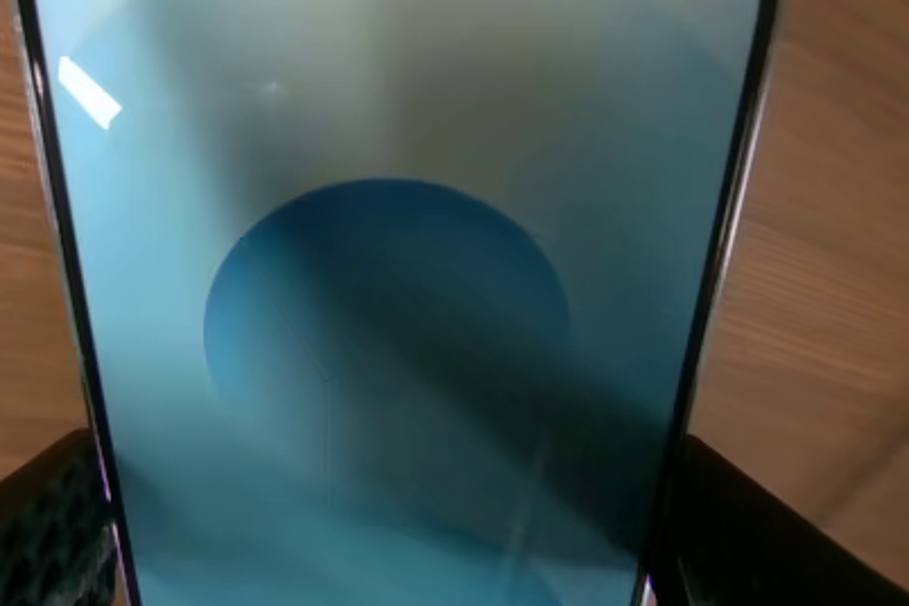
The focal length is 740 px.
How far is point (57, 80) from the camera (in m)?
0.071
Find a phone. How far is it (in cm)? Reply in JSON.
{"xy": [396, 98], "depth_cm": 7.0}
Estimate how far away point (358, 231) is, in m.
0.076
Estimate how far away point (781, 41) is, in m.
0.238
